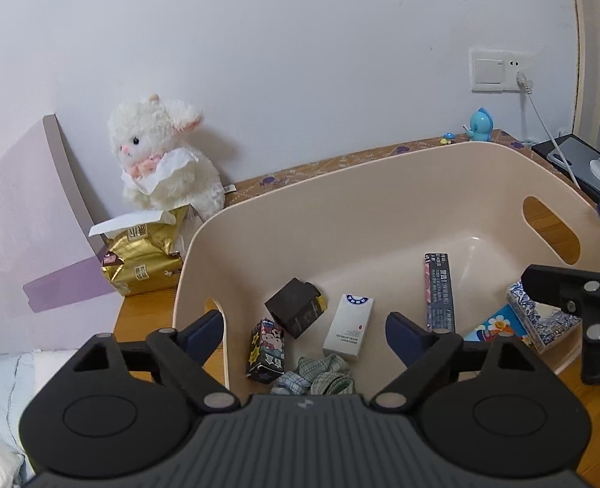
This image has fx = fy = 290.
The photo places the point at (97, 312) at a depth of 55 cm.
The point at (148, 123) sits 35 cm from the camera.
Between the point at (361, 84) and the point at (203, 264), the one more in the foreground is the point at (203, 264).
